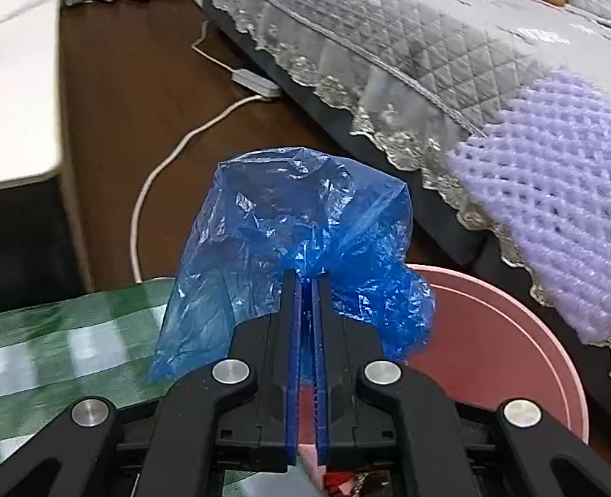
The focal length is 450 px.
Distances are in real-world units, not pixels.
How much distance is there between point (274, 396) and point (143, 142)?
3.127 feet

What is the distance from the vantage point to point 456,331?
15.73 inches

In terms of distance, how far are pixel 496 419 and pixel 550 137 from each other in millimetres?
180

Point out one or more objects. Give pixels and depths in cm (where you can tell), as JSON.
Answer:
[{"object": "white cable", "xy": [172, 157]}, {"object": "crumpled blue plastic bag", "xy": [285, 221], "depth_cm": 12.8}, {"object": "green checked cloth", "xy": [1, 367], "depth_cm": 21.6}, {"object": "pink trash bin", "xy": [511, 352], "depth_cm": 36.7}, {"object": "foam net", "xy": [571, 192]}]

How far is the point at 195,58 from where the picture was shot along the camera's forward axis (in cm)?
130.2

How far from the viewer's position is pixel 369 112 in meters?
0.76

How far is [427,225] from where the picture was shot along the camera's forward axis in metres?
0.75

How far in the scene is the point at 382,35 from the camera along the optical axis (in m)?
0.69

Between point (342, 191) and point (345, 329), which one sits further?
point (342, 191)

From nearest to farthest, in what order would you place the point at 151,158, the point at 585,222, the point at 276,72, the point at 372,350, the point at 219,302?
1. the point at 372,350
2. the point at 219,302
3. the point at 585,222
4. the point at 151,158
5. the point at 276,72

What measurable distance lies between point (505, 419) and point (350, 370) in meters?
0.03

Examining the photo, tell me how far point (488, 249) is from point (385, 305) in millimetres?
587

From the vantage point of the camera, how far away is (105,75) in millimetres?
1145

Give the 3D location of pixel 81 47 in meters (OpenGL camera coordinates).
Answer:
(-0.766, 0.647, -1.275)

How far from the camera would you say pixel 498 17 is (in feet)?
1.94

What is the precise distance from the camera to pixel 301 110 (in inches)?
44.15

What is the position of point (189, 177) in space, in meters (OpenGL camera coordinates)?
(-0.231, 0.137, -0.865)

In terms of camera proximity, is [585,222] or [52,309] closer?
[585,222]
